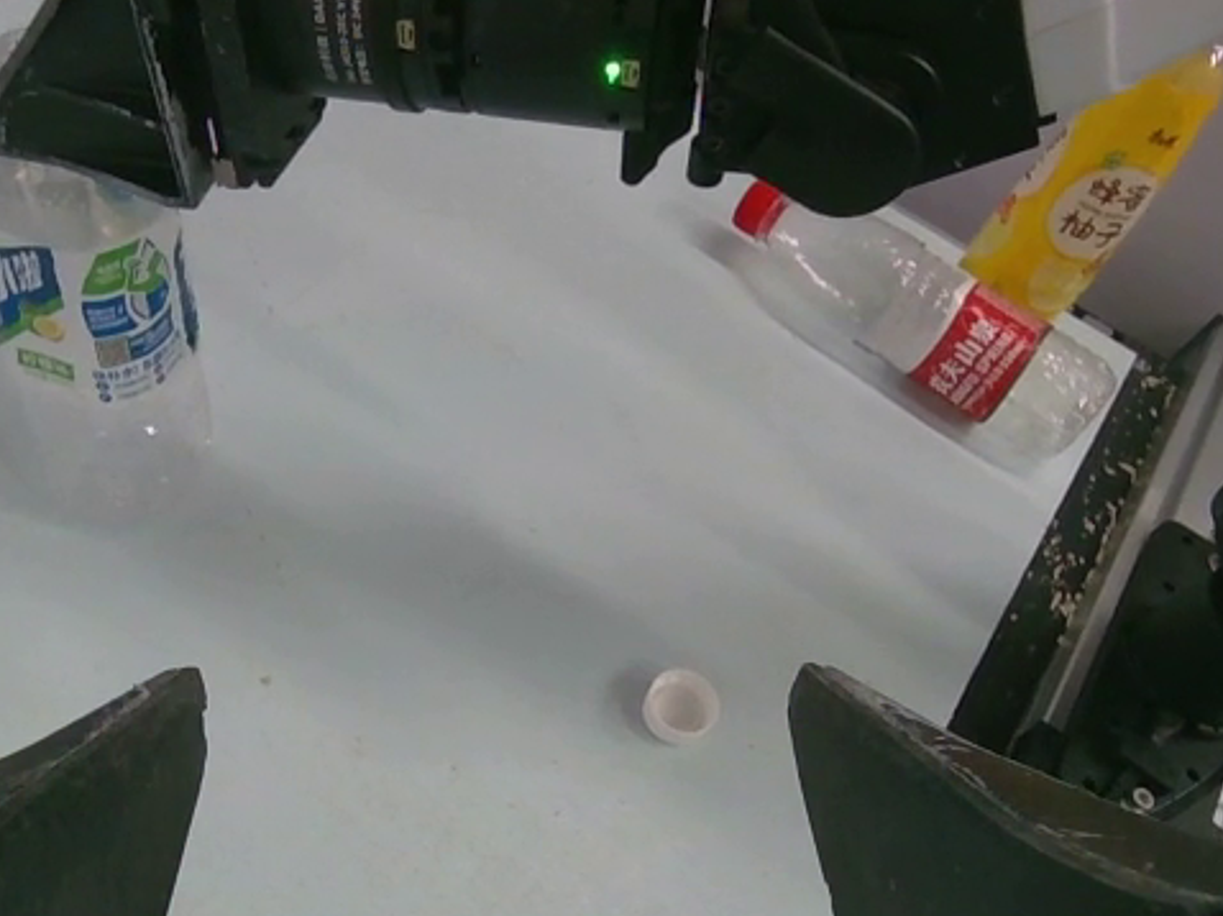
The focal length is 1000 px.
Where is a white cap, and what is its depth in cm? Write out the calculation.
Pixel: (681, 704)
Endpoints: (653, 679), (707, 734)
Span in the image = sqrt((707 - 653)^2 + (734 - 679)^2) = 77 px
Real span ≈ 3.3 cm
Depth = focal length * real span / span in the image = 1000 * 3.3 / 77 = 42.9 cm
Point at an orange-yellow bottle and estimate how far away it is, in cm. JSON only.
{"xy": [1098, 180], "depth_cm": 50.5}
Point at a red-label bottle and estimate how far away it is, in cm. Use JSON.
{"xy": [937, 323], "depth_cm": 54.1}
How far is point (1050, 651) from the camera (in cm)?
50.3
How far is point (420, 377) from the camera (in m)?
0.519
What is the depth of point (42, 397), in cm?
36.4
